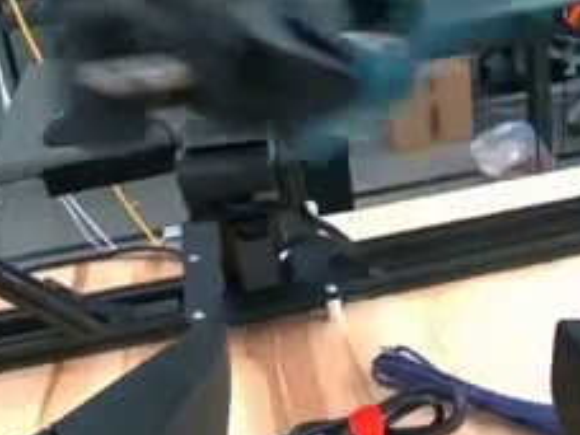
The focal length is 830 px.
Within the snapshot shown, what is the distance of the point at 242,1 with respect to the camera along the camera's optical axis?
348mm

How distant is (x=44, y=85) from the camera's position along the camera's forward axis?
125.0 cm

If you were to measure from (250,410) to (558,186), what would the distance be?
16.94 inches

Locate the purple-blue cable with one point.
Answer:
(474, 395)

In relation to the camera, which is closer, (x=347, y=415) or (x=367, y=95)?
(x=367, y=95)

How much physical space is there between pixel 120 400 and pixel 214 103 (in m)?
0.278

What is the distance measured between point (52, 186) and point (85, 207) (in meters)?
2.096

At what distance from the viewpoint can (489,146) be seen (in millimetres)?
2534

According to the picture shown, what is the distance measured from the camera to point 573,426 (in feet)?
0.315

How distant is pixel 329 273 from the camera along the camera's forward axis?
0.674 m

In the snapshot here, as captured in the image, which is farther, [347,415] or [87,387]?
[87,387]

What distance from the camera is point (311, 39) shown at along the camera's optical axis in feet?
1.119

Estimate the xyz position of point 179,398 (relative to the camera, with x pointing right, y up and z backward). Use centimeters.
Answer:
(-1.1, -1.8, -8.2)

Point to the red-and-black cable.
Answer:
[359,433]

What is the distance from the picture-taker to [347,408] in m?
0.543

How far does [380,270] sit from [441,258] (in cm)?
5.4

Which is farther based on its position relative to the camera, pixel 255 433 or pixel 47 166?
pixel 47 166

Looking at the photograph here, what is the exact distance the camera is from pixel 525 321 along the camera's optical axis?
0.601 meters

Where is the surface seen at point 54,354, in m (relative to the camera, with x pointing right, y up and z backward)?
(-0.181, -0.106, -0.652)
